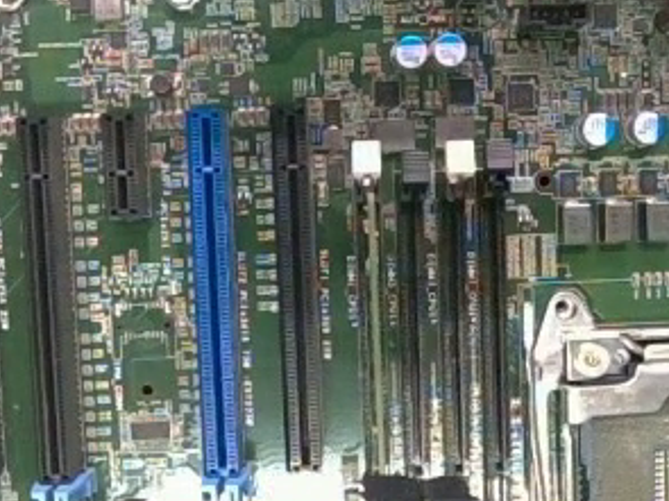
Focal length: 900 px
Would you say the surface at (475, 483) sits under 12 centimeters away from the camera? No
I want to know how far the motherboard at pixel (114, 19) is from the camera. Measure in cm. 22.2
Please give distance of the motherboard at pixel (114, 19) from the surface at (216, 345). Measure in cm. 8.4
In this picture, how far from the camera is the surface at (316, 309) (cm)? 22.8
